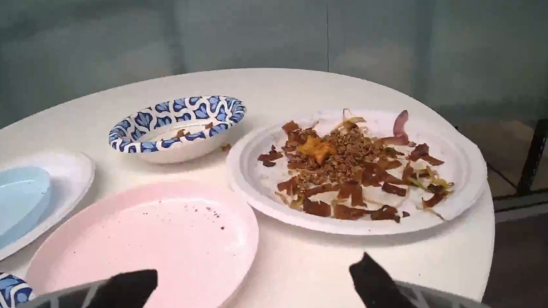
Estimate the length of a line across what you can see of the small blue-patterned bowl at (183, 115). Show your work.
Real size ≈ 16.2 cm
Edges: (112, 146), (245, 113)
Size in the image = √((245 - 112)² + (146 - 113)²) = 137 px
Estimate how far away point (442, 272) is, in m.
0.209
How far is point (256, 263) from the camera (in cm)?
24.0
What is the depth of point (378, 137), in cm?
39.6
